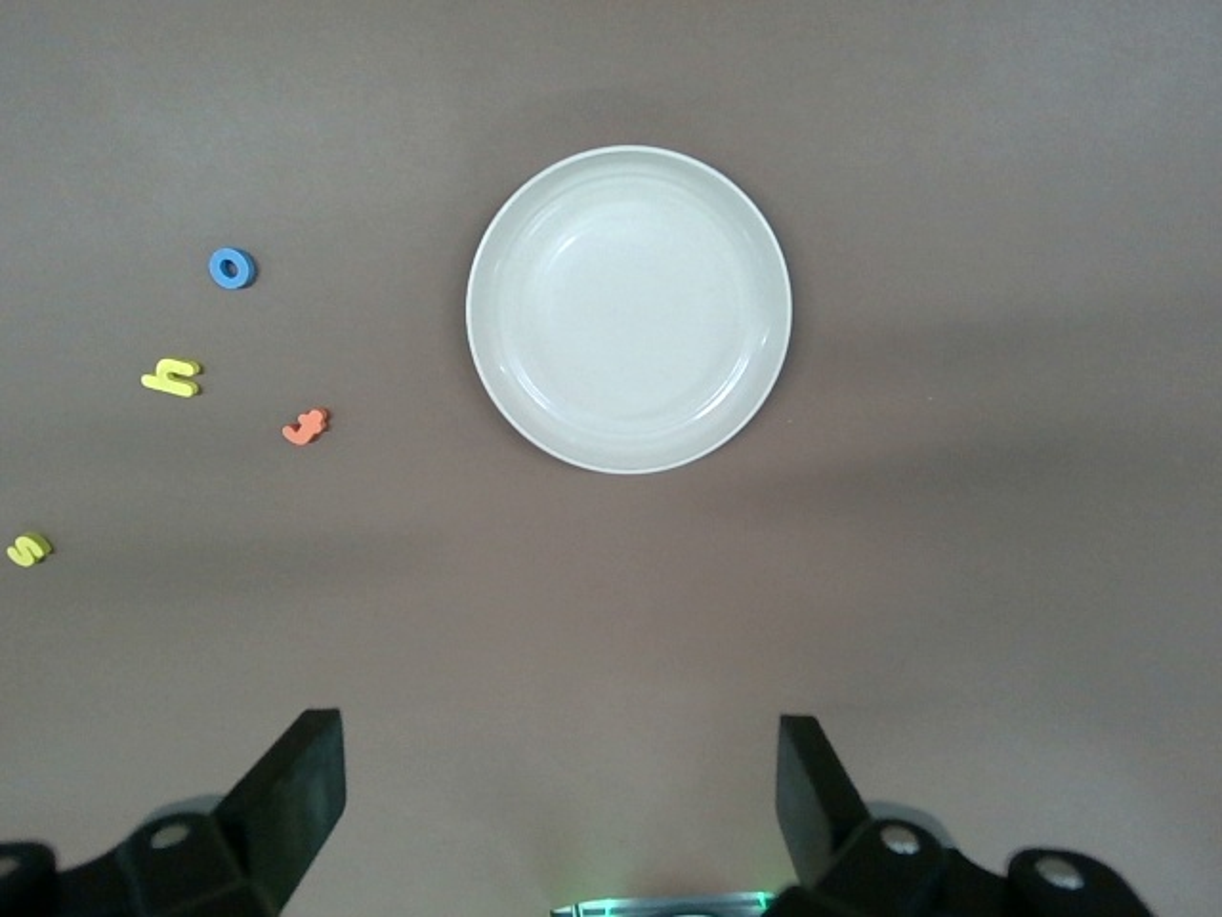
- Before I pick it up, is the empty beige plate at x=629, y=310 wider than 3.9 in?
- yes
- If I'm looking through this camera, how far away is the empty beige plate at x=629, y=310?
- 46.7 cm
